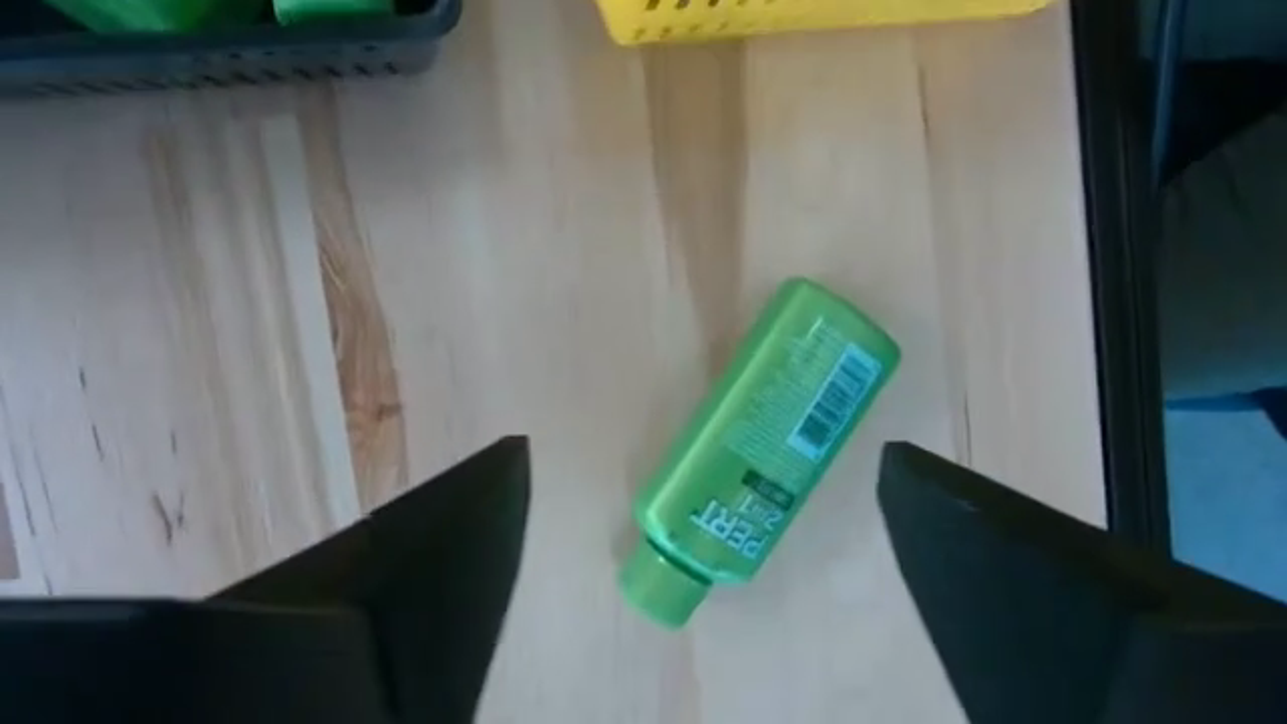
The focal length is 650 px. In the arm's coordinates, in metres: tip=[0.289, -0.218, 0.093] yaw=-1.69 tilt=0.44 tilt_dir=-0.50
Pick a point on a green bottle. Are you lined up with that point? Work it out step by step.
Green bottle: at (720, 499)
Going straight down, the gripper lands at: (632, 450)
Offset right in the image: about 0.021 m
Offset up in the image: about -0.012 m
Image right, in the arm's axes = (cos(yaw), sin(yaw)) = (cos(-1.69), sin(-1.69)) = (-0.119, -0.993)
Image up, in the arm's axes = (-sin(yaw), cos(yaw)) = (0.993, -0.119)
Move = offset right * image right + offset up * image up = 0.021 * (-0.119, -0.993) + (-0.012) * (0.993, -0.119) = (-0.014, -0.019) m
Target = tip + move = (0.289, -0.218) + (-0.014, -0.019) = (0.275, -0.237) m
Length of the move = sqrt((-0.014)^2 + (-0.019)^2) = 0.024 m
Lined up (within 0.02 m)? 0.024 >= 0.02, so no
